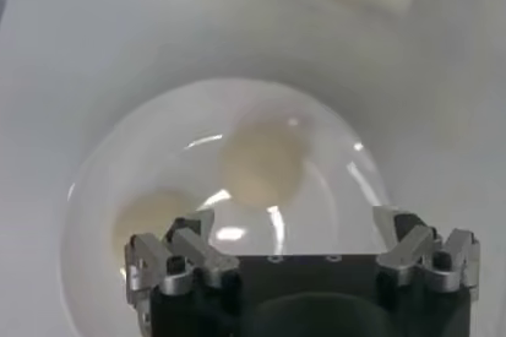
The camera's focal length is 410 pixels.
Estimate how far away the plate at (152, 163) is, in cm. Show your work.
Actual size ≈ 29.5 cm
Edges: (62, 251), (357, 140)
Size in pixels = √((357 - 62)² + (251 - 140)²) = 315 px
Depth = focal length · actual size / size in pixels = 410 · 29.5 / 315 = 38.4 cm
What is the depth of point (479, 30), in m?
0.453
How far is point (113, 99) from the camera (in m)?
0.373
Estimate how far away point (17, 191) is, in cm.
35.9
